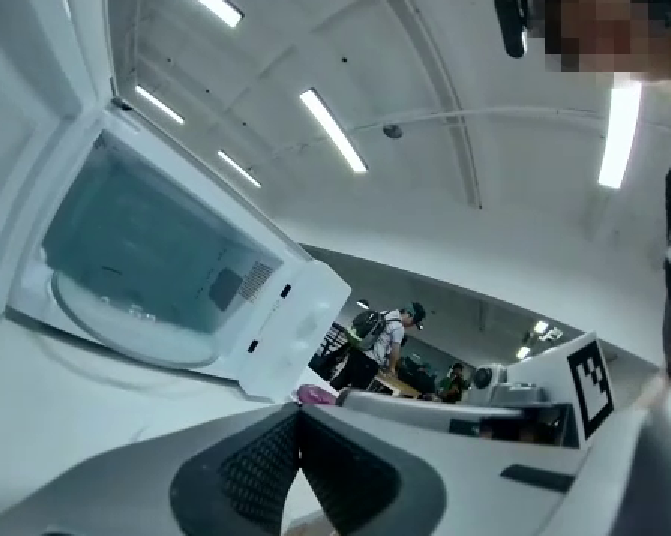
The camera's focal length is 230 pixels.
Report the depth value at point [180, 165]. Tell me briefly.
The camera is separated from point [180, 165] by 0.6 feet.

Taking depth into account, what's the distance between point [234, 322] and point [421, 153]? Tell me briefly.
Point [234, 322] and point [421, 153] sit about 11.1 feet from each other.

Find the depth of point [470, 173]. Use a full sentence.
The distance between the camera and point [470, 173] comes out to 8.8 feet.

